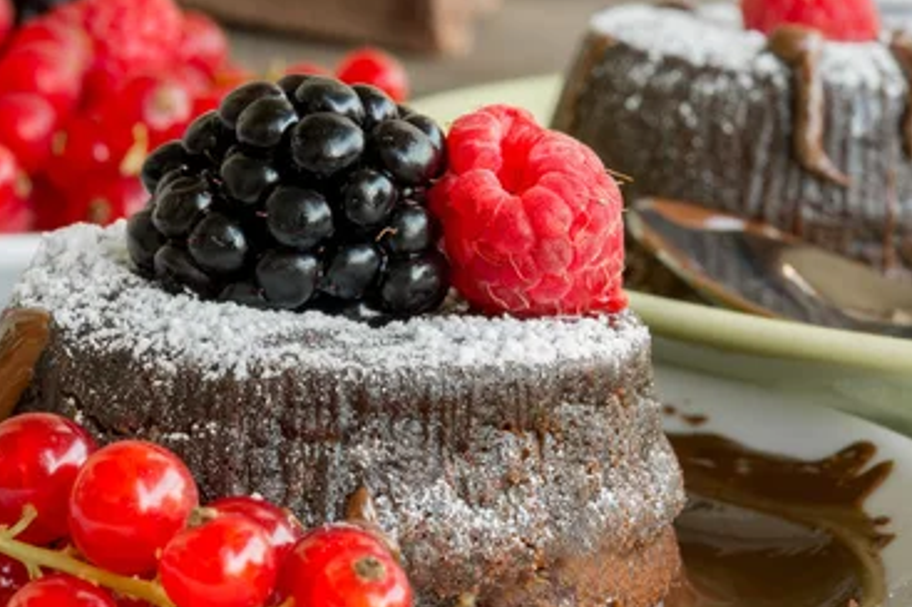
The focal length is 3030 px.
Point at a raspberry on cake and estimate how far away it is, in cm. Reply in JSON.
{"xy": [530, 217], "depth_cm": 30.7}
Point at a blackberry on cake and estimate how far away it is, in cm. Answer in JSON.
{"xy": [299, 202], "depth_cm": 30.6}
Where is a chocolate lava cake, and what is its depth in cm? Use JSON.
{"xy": [383, 441], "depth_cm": 30.9}
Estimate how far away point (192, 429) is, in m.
0.31
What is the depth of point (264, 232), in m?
0.31
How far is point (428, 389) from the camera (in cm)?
30.8
